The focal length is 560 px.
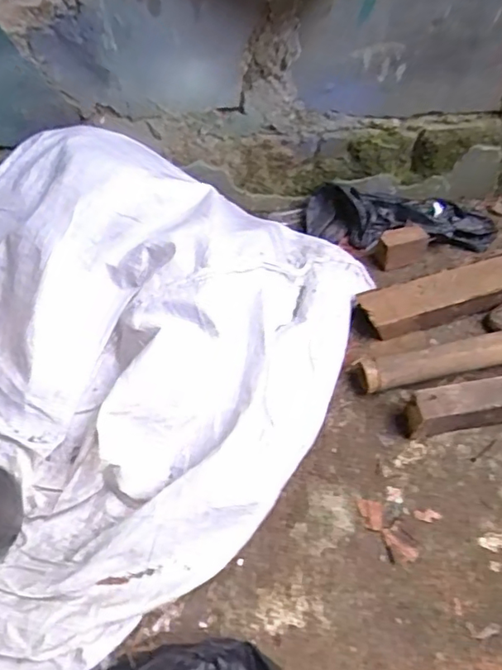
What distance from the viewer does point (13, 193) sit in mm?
785

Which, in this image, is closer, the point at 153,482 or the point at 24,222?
the point at 153,482

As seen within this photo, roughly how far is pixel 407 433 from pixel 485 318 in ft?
0.80

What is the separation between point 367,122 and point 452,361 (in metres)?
0.42

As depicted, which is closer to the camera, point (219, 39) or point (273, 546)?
point (273, 546)

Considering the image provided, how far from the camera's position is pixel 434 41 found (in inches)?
32.58

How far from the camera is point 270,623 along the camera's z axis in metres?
0.62

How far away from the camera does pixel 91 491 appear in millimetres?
659

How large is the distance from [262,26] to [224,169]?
212 mm

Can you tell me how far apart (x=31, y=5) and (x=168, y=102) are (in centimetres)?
21.5

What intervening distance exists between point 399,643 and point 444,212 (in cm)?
68.6

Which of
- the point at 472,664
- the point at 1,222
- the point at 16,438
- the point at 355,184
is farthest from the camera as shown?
the point at 355,184

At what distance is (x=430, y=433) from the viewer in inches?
29.25

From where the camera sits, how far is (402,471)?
71.4 centimetres

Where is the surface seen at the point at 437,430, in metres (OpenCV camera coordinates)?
(0.248, 0.126, 0.746)

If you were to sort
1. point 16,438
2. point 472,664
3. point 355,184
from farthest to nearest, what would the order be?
point 355,184, point 16,438, point 472,664

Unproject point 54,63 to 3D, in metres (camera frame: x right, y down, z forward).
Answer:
(-0.271, -0.376, 0.779)

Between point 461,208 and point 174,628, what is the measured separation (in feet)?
2.64

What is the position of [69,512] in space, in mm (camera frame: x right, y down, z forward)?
(-212, 208, 668)

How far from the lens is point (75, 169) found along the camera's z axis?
743mm

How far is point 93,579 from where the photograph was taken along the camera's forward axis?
2.004ft

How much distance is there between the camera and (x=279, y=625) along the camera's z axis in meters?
0.62

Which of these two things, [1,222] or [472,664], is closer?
[472,664]
